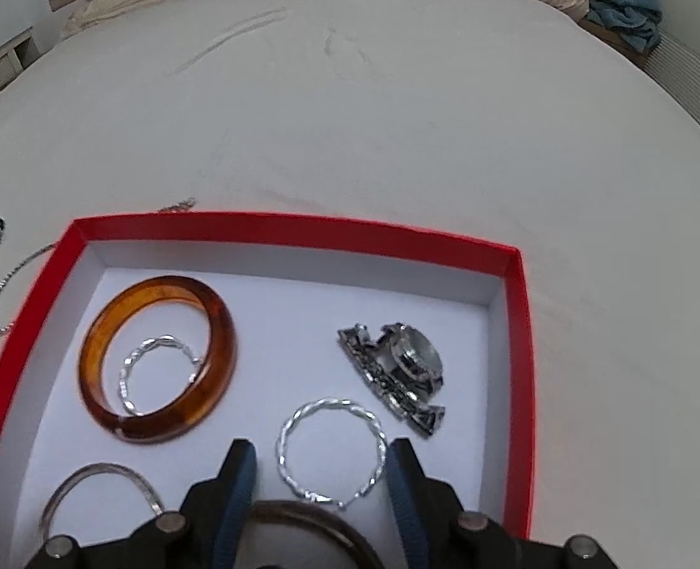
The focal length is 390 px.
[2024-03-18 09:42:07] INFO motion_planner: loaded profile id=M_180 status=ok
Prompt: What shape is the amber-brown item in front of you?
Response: It is a round ring shape, open in the middle.

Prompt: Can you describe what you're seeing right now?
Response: I see my two dark gripper fingers over a red-rimmed box with a white interior, holding several bangles and a silver watch, on a pale cloth-covered surface.

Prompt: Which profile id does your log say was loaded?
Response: It was M_180.

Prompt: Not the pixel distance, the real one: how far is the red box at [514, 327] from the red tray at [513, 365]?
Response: about 1.3cm

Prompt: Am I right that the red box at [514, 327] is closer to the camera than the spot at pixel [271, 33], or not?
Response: yes

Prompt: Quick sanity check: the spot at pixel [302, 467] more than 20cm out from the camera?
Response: no

